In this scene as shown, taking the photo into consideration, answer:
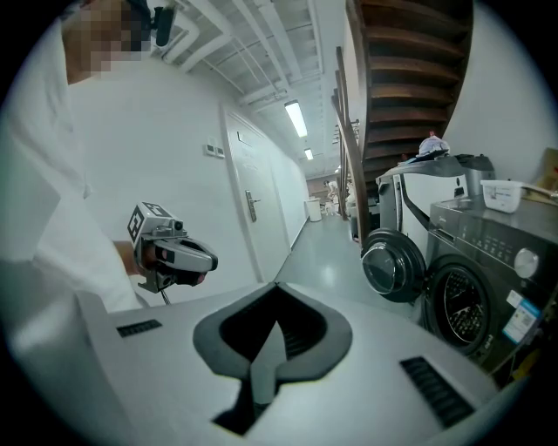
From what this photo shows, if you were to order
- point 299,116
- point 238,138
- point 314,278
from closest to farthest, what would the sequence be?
point 238,138 < point 314,278 < point 299,116

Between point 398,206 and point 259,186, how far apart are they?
1.439 metres

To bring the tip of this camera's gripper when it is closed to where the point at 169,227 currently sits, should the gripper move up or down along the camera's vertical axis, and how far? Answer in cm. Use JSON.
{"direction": "up", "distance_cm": 4.0}

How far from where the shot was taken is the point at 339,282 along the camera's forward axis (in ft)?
4.233

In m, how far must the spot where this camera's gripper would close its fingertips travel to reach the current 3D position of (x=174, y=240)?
0.189

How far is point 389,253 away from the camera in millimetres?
578

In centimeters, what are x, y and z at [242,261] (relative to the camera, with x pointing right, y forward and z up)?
(-32.5, 110.4, -36.0)

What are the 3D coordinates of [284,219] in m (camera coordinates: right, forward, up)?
(0.083, 2.235, 0.031)

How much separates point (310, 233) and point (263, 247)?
2063 millimetres

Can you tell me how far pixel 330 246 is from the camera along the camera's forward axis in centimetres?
227.4

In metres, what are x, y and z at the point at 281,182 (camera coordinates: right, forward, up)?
(0.026, 2.425, 0.728)

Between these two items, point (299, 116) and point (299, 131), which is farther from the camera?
point (299, 131)

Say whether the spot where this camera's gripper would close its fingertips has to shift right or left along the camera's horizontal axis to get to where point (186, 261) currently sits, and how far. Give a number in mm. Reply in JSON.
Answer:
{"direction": "left", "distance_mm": 128}

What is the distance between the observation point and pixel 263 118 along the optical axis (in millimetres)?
2098

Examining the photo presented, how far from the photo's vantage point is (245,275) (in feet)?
3.611

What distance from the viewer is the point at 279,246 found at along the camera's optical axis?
6.303 feet

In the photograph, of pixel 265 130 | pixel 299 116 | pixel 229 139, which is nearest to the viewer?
pixel 229 139

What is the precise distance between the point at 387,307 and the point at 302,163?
424.3 cm

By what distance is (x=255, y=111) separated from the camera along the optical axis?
157.4 cm

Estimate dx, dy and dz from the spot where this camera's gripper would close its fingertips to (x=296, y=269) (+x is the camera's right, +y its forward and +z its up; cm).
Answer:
(24.8, 167.7, -63.7)

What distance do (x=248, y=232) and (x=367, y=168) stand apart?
1.811 m

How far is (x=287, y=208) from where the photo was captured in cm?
254.5

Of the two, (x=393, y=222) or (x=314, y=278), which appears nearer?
(x=393, y=222)

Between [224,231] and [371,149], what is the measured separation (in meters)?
1.987

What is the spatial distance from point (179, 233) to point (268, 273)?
142.8 cm

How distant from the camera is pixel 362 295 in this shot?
39.66 inches

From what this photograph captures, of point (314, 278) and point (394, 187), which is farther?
point (314, 278)
